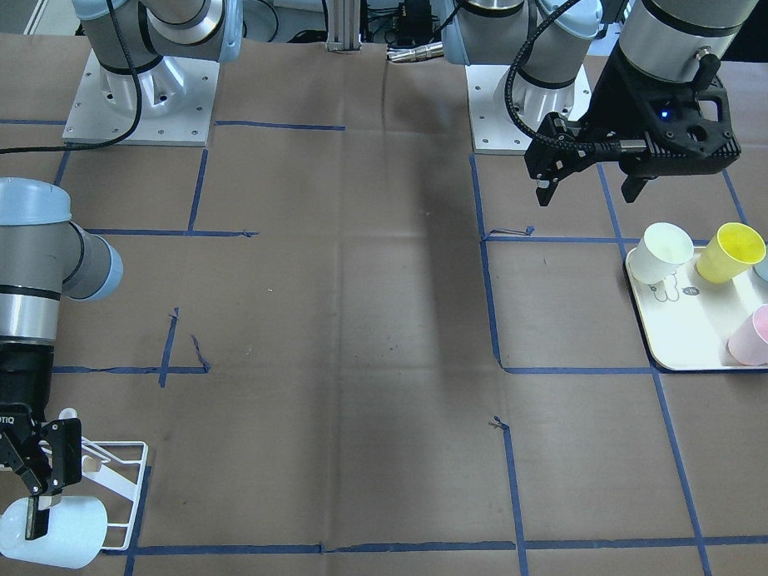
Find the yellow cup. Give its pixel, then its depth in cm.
(734, 249), 93.7 cm
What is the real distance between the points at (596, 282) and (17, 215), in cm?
80.5
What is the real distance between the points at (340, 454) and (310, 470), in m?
0.045
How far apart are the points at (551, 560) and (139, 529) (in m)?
0.526
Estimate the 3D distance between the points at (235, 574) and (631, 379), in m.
0.615
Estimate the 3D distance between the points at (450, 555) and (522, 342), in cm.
32.4
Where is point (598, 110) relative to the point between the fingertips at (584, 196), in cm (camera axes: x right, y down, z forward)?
-2.6, -5.6, -11.1
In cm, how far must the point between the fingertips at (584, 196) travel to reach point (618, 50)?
17.5
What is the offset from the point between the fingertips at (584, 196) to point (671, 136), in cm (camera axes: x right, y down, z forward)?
0.0, -1.6, -18.1
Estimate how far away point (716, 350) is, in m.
0.898
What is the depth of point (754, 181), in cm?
108.5
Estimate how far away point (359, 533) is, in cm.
74.2
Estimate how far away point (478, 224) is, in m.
0.996
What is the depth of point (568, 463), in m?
0.802
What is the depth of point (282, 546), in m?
0.734
